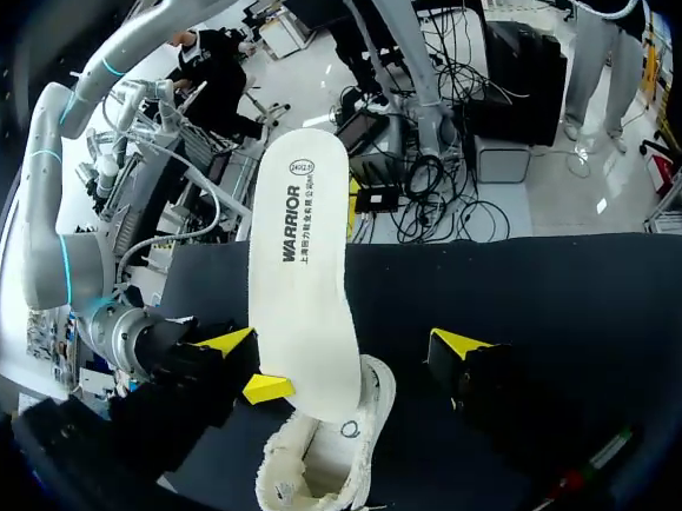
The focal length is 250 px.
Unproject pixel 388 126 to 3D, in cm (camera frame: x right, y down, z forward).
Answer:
(20.6, -56.6, 97.7)

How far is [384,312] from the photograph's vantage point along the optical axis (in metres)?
0.28

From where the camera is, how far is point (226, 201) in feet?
4.78

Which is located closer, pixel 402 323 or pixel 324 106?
pixel 402 323

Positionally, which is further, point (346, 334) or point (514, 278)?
point (514, 278)

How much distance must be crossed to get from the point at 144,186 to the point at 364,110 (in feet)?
4.14

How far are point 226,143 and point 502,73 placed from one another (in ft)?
6.49

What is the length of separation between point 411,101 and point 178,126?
5.126ft

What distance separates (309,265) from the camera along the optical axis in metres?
0.16

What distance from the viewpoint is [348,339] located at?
0.16 metres

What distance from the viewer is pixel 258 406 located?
302 mm

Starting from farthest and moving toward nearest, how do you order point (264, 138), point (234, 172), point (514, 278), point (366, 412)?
point (264, 138), point (234, 172), point (514, 278), point (366, 412)

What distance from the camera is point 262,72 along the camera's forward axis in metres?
2.96

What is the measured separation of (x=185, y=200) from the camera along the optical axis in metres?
1.72

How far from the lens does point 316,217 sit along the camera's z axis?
0.16 m

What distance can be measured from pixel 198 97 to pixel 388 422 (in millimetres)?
2321

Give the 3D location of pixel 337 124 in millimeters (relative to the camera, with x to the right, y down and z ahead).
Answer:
(-28, -939, 1609)

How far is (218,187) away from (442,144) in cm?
128.3

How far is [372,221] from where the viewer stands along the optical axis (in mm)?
1119

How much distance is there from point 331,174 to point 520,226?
98.2 centimetres

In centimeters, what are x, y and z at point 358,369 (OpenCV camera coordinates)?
(1.2, 8.1, 16.4)

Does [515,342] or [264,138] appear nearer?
[515,342]

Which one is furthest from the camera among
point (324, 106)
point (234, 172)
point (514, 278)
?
point (324, 106)
